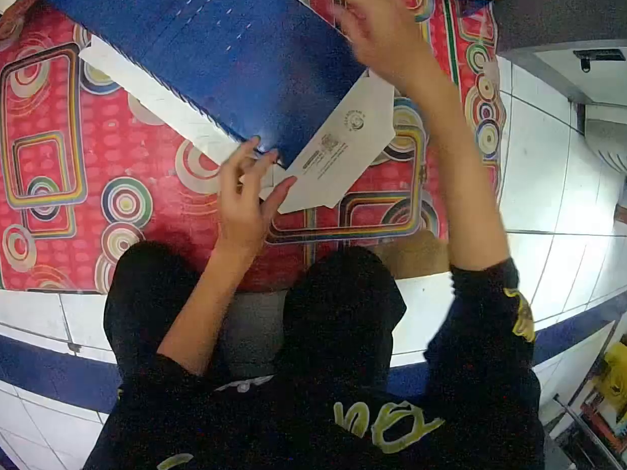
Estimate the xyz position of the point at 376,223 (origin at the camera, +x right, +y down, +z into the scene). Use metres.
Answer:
(0.109, -0.019, 0.528)

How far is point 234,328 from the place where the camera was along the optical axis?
0.484 m

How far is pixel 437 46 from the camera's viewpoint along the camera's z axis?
45.5 centimetres

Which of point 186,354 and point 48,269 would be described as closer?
point 186,354

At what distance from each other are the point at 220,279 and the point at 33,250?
39.3 centimetres

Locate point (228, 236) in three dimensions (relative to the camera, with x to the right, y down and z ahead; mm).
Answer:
(-92, 2, 330)

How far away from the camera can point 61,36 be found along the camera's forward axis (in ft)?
0.970

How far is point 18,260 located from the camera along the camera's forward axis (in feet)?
1.242

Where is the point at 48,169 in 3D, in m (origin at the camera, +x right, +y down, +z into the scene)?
(-0.427, -0.103, 0.361)

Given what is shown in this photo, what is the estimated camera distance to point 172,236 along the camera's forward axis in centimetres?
45.2

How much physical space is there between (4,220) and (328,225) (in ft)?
1.981

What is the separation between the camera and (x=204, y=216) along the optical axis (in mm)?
453

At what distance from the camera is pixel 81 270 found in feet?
1.394

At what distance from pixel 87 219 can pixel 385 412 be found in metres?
0.500

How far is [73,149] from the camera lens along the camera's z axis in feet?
1.202

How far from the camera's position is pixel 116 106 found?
0.369 metres

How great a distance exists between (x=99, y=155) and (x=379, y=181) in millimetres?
457

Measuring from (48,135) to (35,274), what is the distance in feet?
0.853

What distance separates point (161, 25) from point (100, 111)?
0.198m
